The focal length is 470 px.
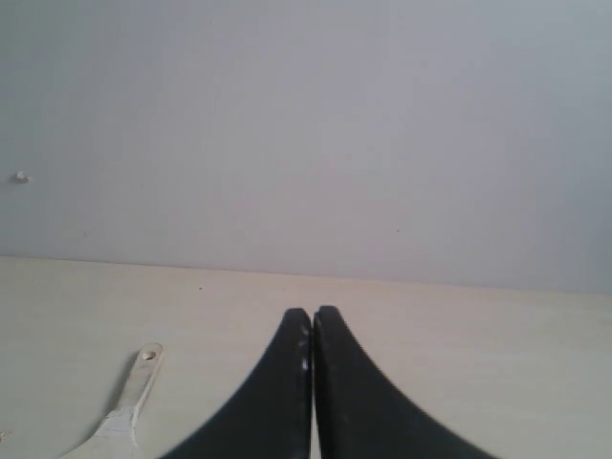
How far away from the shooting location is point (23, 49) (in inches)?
24.01

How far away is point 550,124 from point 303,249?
0.367 m

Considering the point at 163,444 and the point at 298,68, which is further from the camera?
the point at 298,68

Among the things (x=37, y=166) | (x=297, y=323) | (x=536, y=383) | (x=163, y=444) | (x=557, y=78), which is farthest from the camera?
(x=37, y=166)

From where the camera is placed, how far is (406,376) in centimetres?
49.7

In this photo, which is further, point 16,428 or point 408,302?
point 408,302

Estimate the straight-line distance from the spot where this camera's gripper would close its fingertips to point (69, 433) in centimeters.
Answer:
37.5

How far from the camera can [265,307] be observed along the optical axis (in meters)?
0.607

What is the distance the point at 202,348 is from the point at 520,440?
323 mm

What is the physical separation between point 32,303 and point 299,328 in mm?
592

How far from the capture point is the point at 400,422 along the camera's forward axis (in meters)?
0.070

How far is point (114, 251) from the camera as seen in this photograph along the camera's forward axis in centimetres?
70.2

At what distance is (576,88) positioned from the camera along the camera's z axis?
0.595m

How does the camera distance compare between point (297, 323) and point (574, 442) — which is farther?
point (574, 442)

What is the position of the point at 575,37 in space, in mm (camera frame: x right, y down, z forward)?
(326, -210, 572)

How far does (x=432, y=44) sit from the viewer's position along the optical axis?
58.1cm

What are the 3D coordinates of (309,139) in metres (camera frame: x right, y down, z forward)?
(0.007, -0.098, 0.634)

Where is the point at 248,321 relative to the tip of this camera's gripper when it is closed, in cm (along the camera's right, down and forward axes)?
(-7.0, 10.0, 45.3)

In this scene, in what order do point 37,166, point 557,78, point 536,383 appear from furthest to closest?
1. point 37,166
2. point 557,78
3. point 536,383

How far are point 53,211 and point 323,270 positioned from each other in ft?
1.312

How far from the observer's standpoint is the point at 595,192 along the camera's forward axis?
0.643 metres

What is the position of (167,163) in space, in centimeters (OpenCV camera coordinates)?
(-18.9, -6.6, 65.3)

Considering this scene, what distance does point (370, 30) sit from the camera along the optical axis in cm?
57.9

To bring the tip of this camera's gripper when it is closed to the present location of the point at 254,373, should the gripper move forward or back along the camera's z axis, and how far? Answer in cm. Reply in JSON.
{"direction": "back", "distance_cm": 3.3}

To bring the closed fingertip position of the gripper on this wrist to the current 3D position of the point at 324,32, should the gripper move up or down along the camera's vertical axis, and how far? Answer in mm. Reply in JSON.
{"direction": "up", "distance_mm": 254}

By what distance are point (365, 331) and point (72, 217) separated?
44.7 centimetres

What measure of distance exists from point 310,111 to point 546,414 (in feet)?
1.409
